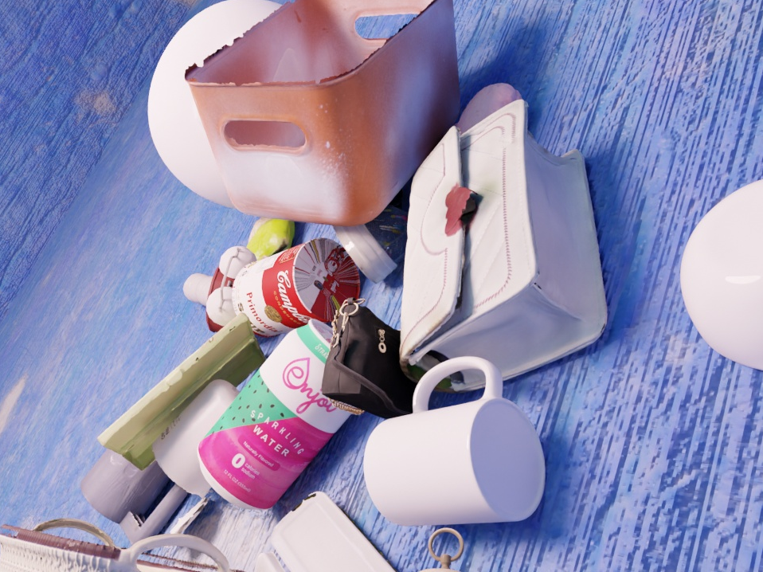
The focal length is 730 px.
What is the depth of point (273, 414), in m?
0.610
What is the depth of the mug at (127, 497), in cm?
84.3
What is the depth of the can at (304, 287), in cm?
77.6
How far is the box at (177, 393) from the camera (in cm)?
76.1
